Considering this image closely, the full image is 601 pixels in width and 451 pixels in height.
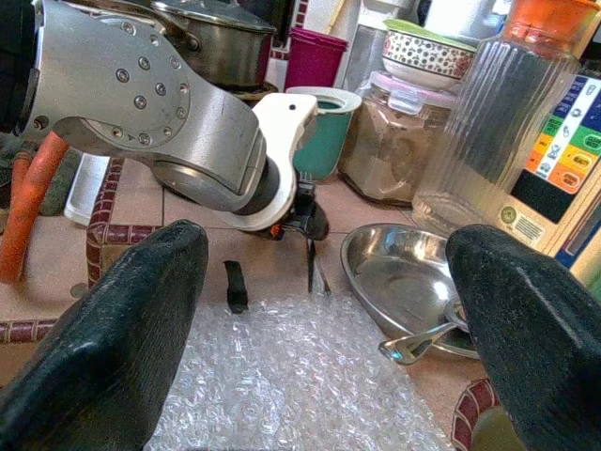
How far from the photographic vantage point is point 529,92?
349 millimetres

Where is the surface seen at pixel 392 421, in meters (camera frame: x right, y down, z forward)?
(0.049, 0.105, 0.195)

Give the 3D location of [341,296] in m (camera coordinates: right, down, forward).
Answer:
(0.031, 0.057, 0.281)

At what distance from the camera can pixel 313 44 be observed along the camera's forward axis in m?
0.624

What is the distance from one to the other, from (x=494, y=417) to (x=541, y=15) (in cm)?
33.3

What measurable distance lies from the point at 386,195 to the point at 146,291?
41.4 centimetres

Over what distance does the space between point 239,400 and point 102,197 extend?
25.3 cm

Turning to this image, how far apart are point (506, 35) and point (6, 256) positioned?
489 millimetres

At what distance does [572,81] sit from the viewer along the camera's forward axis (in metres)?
0.355

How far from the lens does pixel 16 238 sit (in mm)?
303

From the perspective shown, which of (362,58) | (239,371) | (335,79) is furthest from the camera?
(335,79)

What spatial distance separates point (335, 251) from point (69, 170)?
15.97 inches

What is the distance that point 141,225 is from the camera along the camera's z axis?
0.330 m

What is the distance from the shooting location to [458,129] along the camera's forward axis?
1.299 feet

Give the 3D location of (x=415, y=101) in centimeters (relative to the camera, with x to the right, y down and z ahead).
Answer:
(12.7, -12.9, 41.1)

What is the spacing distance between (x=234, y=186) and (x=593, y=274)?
13.39 inches

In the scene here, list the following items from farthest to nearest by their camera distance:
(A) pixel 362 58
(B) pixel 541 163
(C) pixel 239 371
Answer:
(A) pixel 362 58
(B) pixel 541 163
(C) pixel 239 371

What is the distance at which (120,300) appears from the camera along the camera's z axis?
61 mm

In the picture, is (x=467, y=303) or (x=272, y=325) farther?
(x=272, y=325)

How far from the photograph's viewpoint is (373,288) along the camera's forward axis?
1.036ft

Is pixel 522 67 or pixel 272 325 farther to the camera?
pixel 522 67

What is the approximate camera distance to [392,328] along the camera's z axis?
0.256m

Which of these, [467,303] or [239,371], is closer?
[467,303]
